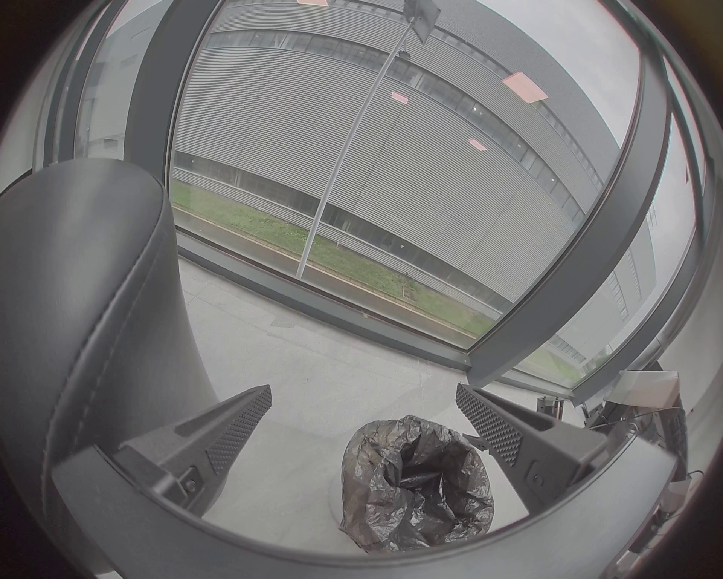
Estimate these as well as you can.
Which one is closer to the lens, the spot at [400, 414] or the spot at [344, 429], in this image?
spot at [344, 429]
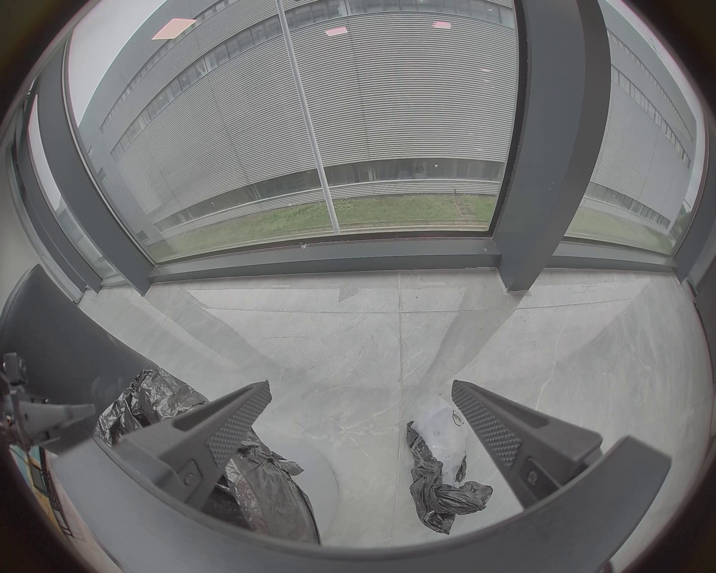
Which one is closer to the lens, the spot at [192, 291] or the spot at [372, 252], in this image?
spot at [372, 252]
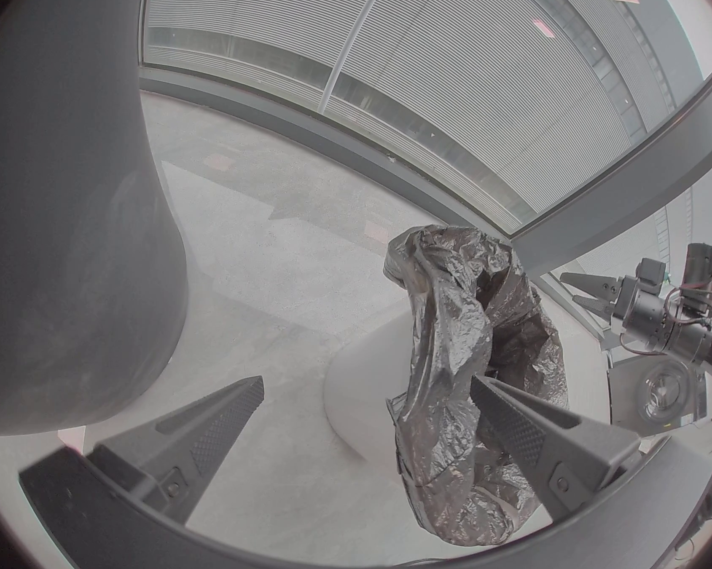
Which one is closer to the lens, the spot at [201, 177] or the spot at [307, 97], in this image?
spot at [201, 177]
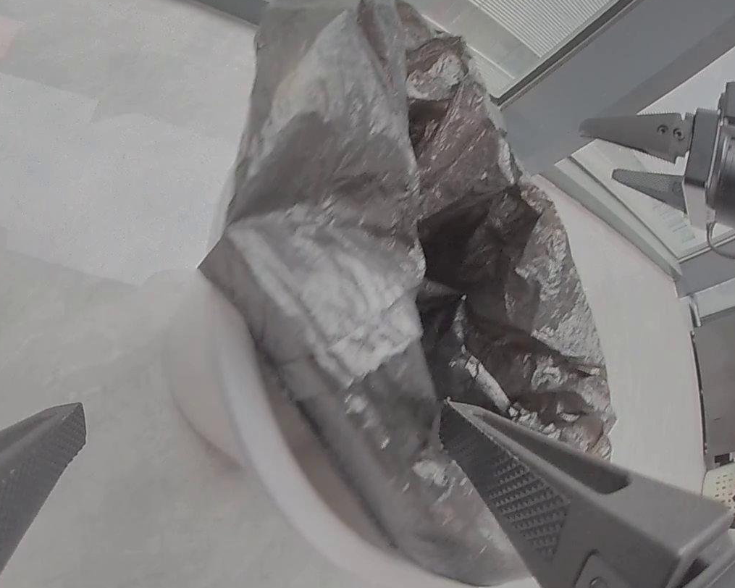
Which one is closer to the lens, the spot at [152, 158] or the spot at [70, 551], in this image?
spot at [70, 551]
